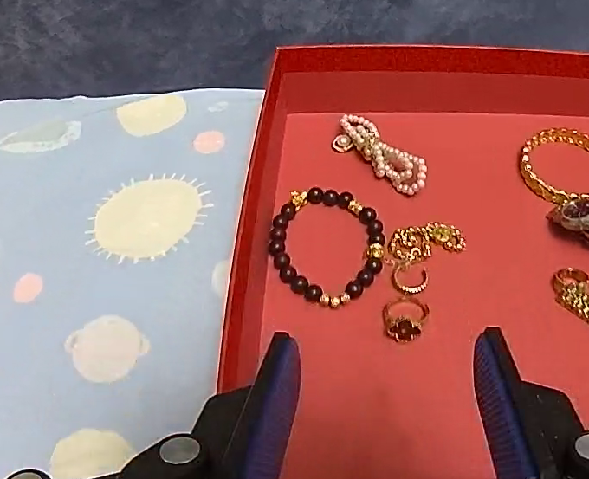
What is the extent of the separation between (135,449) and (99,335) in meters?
0.060

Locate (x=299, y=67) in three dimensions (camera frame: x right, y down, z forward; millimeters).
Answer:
(1, -100, 304)

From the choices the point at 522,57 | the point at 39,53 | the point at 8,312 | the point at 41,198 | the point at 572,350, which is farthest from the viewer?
the point at 39,53

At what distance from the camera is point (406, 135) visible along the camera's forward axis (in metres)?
0.309

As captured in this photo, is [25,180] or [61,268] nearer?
[61,268]

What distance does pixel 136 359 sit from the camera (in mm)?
235

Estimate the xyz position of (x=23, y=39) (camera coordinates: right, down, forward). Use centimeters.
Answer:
(-46.8, -32.1, 77.7)

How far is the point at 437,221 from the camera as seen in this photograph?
10.57 inches

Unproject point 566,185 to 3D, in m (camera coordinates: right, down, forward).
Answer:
(0.151, -0.030, 0.273)

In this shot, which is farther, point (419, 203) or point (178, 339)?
point (419, 203)

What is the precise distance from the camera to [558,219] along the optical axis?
25.1 cm

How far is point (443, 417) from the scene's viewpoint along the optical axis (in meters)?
0.206

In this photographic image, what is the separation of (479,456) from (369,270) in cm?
9.8

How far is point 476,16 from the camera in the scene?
25.54 inches

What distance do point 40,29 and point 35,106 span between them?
0.516 m

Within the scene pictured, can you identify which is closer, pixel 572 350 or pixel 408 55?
pixel 572 350

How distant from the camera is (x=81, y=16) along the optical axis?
743mm

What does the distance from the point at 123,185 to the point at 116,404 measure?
134mm

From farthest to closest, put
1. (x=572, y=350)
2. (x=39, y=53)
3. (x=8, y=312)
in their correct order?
1. (x=39, y=53)
2. (x=8, y=312)
3. (x=572, y=350)

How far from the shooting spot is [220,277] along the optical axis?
25.9 centimetres

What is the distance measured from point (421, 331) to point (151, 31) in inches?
27.06

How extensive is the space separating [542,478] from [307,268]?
192 mm

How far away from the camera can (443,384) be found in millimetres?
215
